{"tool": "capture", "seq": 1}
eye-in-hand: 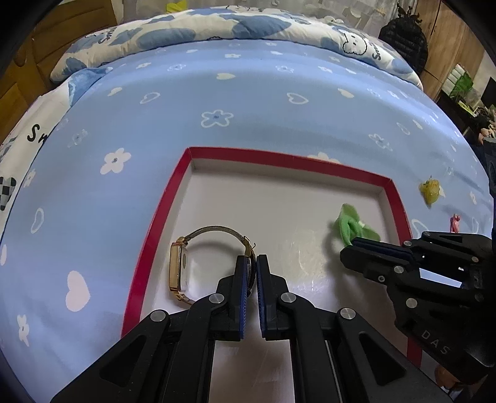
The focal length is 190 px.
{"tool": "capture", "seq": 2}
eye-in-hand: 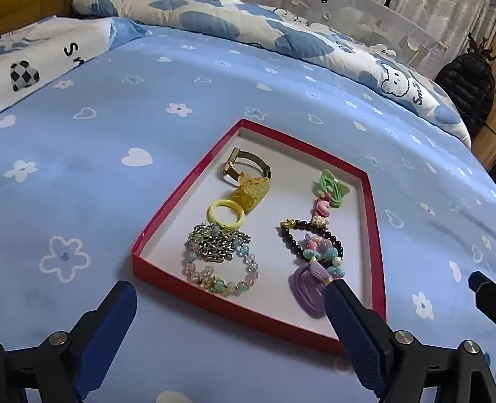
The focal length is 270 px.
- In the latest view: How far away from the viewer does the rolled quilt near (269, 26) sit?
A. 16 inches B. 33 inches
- B.
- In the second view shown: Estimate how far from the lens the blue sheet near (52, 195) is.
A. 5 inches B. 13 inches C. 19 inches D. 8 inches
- D.
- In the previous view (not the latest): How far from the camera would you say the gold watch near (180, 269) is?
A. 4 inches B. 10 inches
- A.
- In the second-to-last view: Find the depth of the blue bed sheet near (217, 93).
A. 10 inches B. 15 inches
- A.
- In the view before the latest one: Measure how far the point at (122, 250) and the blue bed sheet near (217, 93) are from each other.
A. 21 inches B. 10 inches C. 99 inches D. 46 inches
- B.
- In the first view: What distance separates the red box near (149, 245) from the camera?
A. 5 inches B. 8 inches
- A.
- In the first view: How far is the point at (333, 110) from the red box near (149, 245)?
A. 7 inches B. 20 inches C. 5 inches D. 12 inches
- D.
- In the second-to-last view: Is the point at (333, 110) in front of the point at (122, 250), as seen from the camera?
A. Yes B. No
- B.
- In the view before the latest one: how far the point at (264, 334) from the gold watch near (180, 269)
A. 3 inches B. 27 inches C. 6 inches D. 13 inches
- A.
